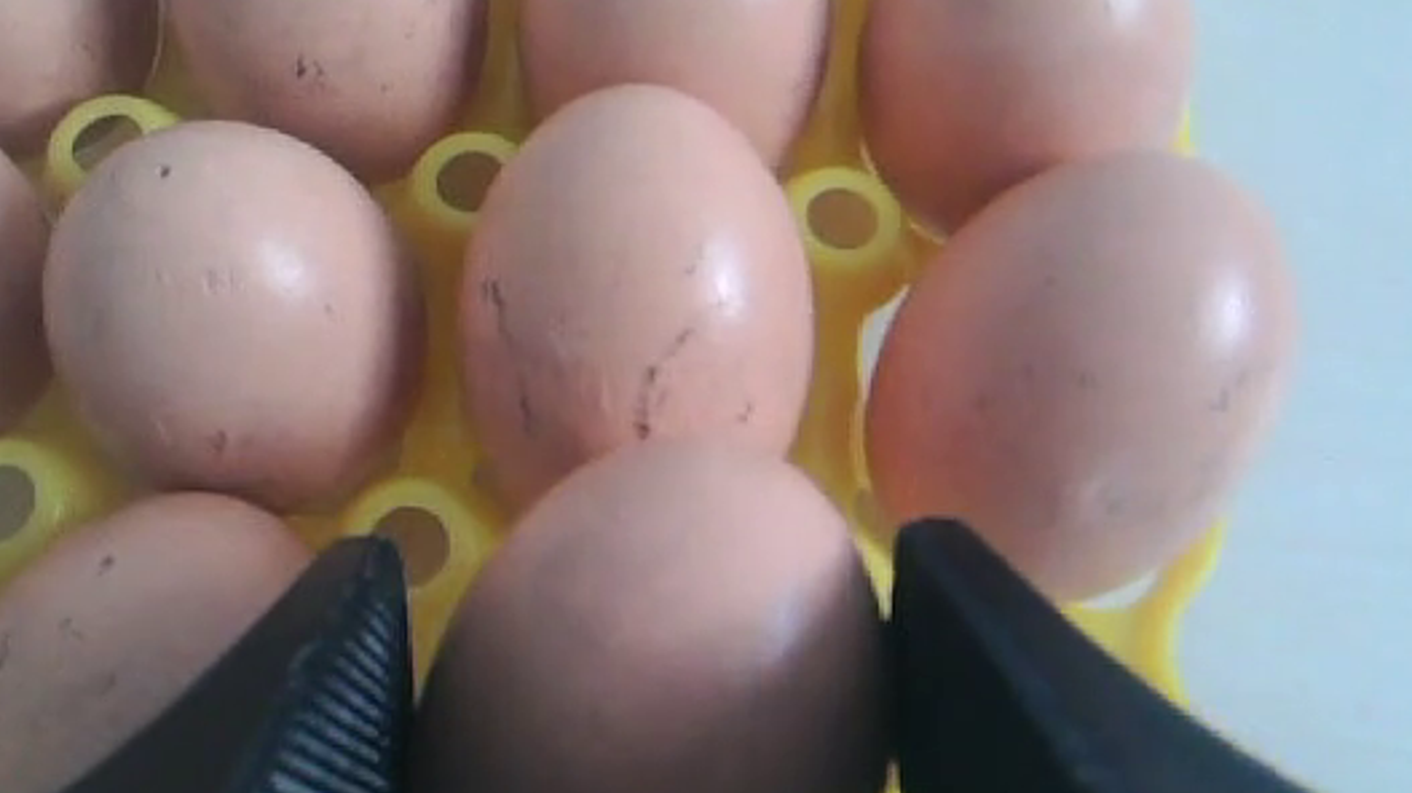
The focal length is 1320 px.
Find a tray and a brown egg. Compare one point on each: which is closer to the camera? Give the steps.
Tray: pixel (456, 180), depth ≈ 17.2 cm
Brown egg: pixel (649, 740), depth ≈ 9.7 cm
Compare the depths: 9.7 < 17.2
Closer: brown egg
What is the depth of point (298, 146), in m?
0.154
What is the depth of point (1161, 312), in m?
0.140
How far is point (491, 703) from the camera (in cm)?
10.2
